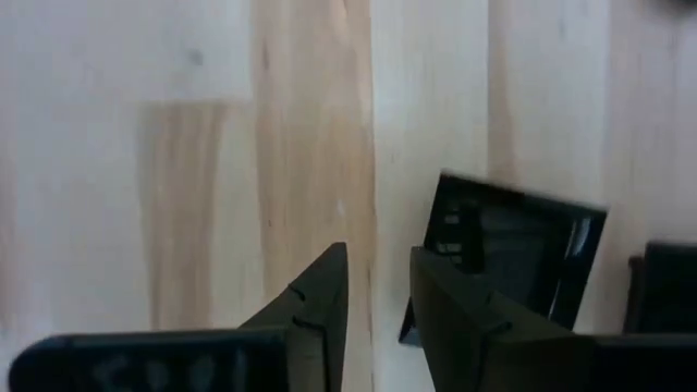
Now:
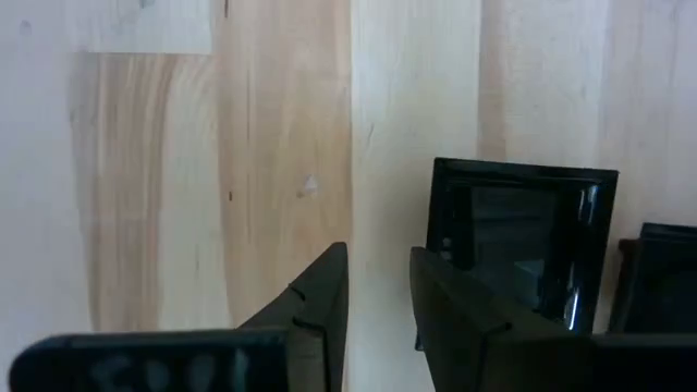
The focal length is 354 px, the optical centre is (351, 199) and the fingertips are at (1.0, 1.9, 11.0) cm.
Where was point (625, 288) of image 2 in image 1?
[634, 298]
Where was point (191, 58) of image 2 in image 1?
[235, 104]
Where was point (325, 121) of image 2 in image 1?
[350, 154]
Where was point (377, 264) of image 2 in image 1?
[399, 278]
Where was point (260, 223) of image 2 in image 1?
[295, 245]
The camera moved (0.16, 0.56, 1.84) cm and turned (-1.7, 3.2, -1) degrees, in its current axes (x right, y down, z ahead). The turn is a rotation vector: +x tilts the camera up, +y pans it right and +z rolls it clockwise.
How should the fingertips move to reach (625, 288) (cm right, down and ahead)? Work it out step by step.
Same point in image 1: (634, 298)
Lens distortion: small
Without the rotation = (634, 298) rotated by (1.7, -3.2, 1) degrees = (599, 287)
Shift in x = 599 - 625 = -26 px
Pixels from centre = 599 - 351 = 248 px
Depth = (focal length · move right - pixels from centre · move ahead) / shift = (354 · 0.16 - 248 · 1.84) / (-26) = (56.64 - 456.32) / (-26) = -399.68 / (-26) = 15.4 cm
Right of the camera ≈ 12.1 cm
Down from the camera ≈ 3.9 cm
Offset = (right, down, depth) - fingertips = (12.1, 3.9, 15.4) - (1.0, 1.9, 11.0) = (11.1, 2.0, 4.4) cm
Between the fingers? no
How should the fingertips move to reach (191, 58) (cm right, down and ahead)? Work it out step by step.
Same point in image 1: (235, 104)
Lens distortion: small
Without the rotation = (235, 104) rotated by (1.7, -3.2, 1) degrees = (213, 88)
Shift in y = 88 - 58 = 30 px
Pixels from centre = 88 - 199 = -111 px
Depth = (focal length · move down - pixels from centre · move ahead) / shift = (354 · 0.56 - (-111) · 1.84) / 30 = (198.24 - (-204.24)) / 30 = 402.48 / 30 = 13.4 cm
Right of the camera = (x - centre x) · depth / focal length = (191 - 351) · 13.4 / 354 = -6.1 cm
Down from the camera = (y - centre y) · depth / focal length = (58 - 199) · 13.4 / 354 = -5.3 cm
Offset = (right, down, depth) - fingertips = (-6.1, -5.3, 13.4) - (1.0, 1.9, 11.0) = (-7.1, -7.2, 2.4) cm
Between the fingers? no
